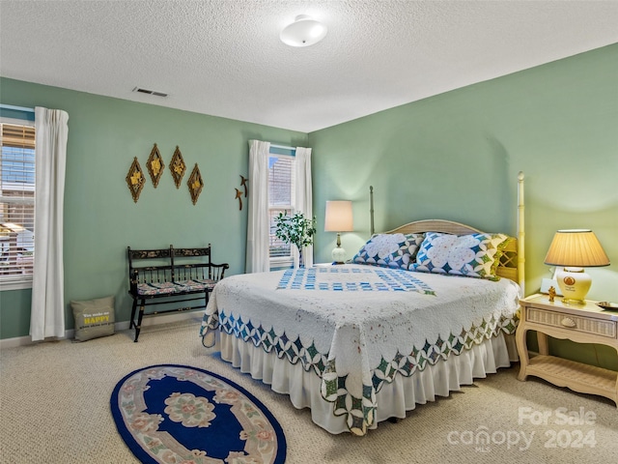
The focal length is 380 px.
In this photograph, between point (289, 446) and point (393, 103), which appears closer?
point (289, 446)

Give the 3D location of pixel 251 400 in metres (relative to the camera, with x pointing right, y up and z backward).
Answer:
(-0.38, -1.10, -2.51)

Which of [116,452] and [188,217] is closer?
[116,452]

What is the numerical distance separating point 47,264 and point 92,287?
51 centimetres

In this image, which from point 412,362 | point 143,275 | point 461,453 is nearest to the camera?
point 461,453

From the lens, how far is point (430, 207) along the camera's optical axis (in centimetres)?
412

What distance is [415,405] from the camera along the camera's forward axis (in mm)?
2412

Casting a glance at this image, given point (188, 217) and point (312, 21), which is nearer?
point (312, 21)

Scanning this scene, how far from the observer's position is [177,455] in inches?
75.4

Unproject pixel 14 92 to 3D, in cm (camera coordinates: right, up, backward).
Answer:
(-277, 131, -360)

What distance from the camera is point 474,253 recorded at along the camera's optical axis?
322cm

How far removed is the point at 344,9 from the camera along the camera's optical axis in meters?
2.44

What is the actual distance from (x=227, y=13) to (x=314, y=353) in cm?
220

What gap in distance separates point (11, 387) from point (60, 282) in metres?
1.20

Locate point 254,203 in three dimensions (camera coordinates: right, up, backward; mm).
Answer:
(-719, 375, -5051)

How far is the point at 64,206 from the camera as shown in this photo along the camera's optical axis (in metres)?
3.86

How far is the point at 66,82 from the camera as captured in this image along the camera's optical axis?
369cm

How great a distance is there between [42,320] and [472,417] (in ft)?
12.2

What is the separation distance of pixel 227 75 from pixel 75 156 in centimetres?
180

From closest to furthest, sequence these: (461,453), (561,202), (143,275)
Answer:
(461,453) < (561,202) < (143,275)

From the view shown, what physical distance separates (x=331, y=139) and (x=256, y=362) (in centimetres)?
351

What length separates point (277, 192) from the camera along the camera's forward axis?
549 centimetres

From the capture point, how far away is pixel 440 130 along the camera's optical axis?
4012mm
